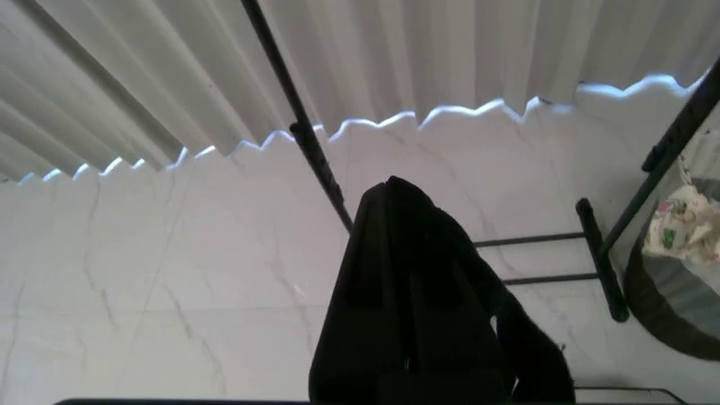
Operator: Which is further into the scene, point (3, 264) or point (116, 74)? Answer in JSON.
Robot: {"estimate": "point (3, 264)"}
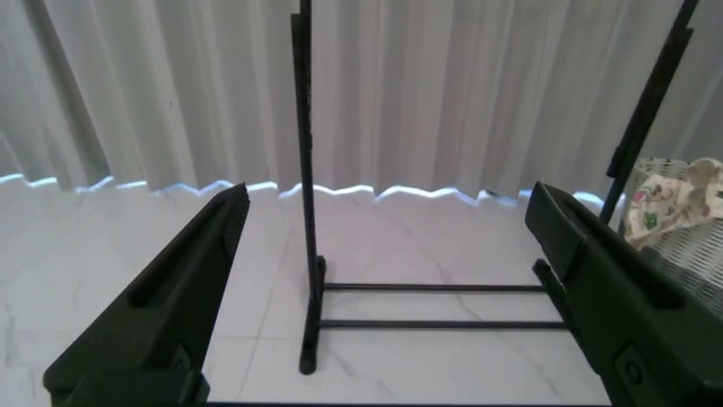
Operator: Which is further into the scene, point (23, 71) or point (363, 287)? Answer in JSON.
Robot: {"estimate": "point (23, 71)"}
